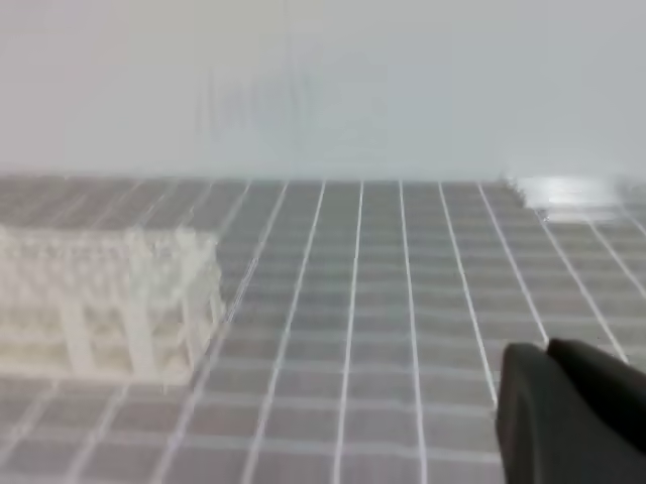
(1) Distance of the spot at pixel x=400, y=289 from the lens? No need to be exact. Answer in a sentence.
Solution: The depth is 51 cm.
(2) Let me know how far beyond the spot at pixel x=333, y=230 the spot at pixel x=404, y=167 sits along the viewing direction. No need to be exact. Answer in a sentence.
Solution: My estimate is 13 cm.
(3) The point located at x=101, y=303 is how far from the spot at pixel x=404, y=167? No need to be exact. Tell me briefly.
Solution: Roughly 48 cm.
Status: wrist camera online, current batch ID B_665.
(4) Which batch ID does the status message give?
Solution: The status message gives the batch ID B_665.
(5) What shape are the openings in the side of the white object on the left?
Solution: Roughly rectangular
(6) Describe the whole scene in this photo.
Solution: A dark grey surface marked with a grid of pale lines stretches back to a plain, light background. A white object with openings in its side sits at the left, and a small pale object is at the far right. A blurry dark shape, probably part of the gripper, shows at the lower right.
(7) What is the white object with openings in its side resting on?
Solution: It is resting on the dark surface with the grid of pale lines.
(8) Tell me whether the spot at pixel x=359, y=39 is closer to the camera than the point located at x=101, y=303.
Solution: No
